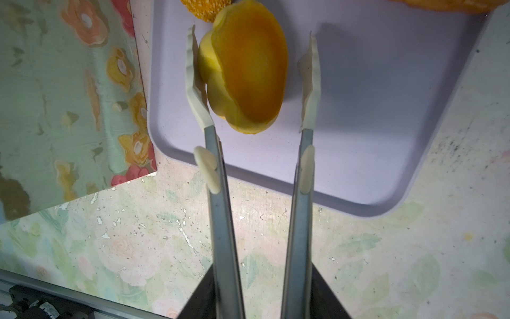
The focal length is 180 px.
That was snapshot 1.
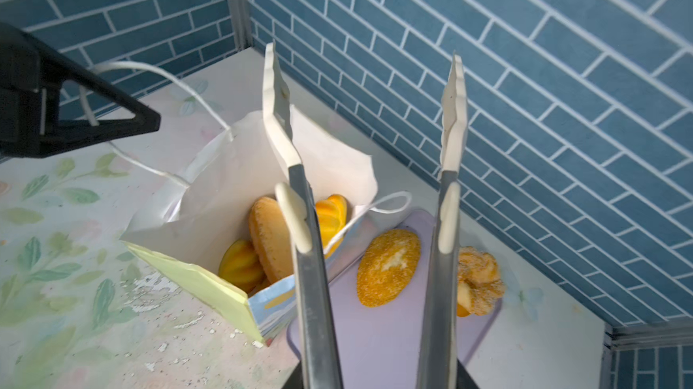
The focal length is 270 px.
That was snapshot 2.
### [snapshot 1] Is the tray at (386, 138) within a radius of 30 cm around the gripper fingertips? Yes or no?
Yes.

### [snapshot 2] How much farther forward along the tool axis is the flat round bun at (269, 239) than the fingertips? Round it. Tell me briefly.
26 cm along the approach axis.

